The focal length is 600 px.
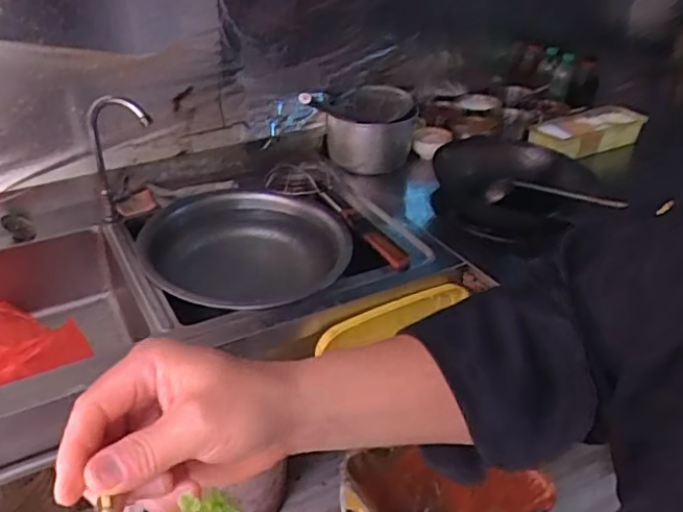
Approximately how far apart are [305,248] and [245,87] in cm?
44.1

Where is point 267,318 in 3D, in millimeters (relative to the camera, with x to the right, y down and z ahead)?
(-134, 111, 1061)

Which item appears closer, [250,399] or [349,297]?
[250,399]

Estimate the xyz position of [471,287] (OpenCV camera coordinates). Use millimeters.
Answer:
(255, 62, 1262)

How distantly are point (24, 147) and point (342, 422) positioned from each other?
1.112m

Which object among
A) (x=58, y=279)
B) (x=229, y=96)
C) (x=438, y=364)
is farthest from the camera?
(x=229, y=96)

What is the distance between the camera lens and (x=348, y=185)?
4.926 feet

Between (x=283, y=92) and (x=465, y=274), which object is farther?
(x=283, y=92)

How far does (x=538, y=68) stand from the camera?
1.992 meters

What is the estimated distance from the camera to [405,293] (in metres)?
1.204

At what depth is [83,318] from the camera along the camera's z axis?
132.1cm

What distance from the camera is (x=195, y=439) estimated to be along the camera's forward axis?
30.0 centimetres

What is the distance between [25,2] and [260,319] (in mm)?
742

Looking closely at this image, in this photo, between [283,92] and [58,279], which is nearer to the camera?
[58,279]

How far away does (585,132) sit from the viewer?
70.17 inches

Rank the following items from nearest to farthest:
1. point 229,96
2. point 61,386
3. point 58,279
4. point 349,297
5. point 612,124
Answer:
point 61,386 → point 349,297 → point 58,279 → point 229,96 → point 612,124

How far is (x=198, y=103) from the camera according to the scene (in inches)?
55.06

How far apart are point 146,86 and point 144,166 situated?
18.3 centimetres

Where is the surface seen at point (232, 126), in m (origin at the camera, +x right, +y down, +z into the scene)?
(-0.276, -0.325, 1.475)

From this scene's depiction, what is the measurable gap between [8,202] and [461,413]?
1142mm

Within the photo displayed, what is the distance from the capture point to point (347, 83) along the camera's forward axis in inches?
66.56

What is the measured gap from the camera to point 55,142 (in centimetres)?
121.8

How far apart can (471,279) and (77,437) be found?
1045 millimetres
